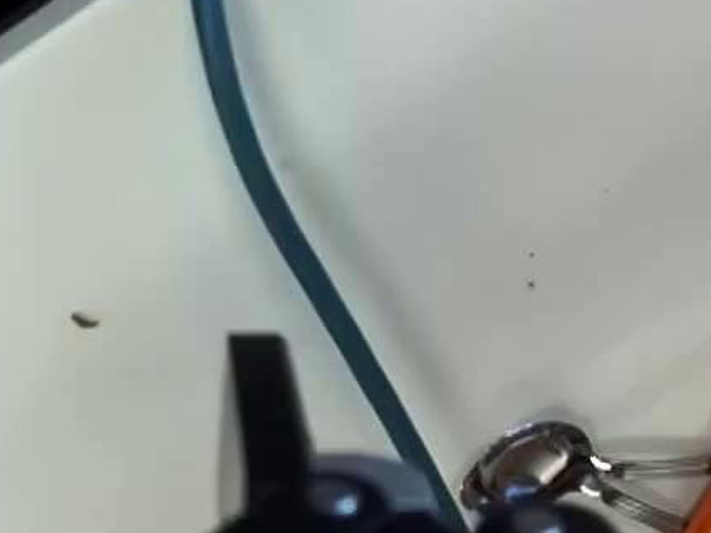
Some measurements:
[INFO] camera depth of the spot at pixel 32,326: 40.2 centimetres.
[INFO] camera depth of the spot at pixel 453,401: 40.7 centimetres.
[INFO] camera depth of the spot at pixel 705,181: 36.7 centimetres.
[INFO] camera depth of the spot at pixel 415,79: 36.6 centimetres.
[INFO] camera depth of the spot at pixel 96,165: 38.0 centimetres.
